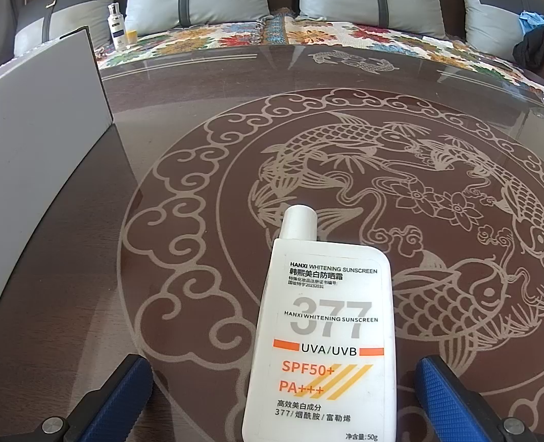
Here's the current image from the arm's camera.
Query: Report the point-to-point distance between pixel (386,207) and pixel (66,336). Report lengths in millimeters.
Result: 177 millimetres.
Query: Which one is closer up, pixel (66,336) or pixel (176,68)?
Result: Pixel (66,336).
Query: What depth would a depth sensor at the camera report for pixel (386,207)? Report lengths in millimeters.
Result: 166 millimetres.
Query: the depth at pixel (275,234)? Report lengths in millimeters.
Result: 154 millimetres.
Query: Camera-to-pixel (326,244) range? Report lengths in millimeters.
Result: 124 millimetres.
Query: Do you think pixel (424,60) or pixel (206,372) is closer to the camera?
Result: Pixel (206,372).
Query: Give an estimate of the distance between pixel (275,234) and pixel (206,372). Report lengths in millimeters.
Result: 74 millimetres.
